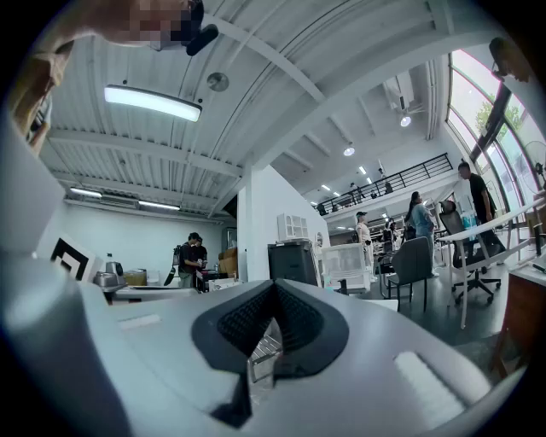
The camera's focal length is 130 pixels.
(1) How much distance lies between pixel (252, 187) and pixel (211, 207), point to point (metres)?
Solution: Just about 2.75 metres.
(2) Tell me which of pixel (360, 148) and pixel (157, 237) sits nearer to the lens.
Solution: Pixel (157, 237) is closer.
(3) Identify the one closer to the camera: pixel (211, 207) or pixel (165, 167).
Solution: Looks like pixel (165, 167).
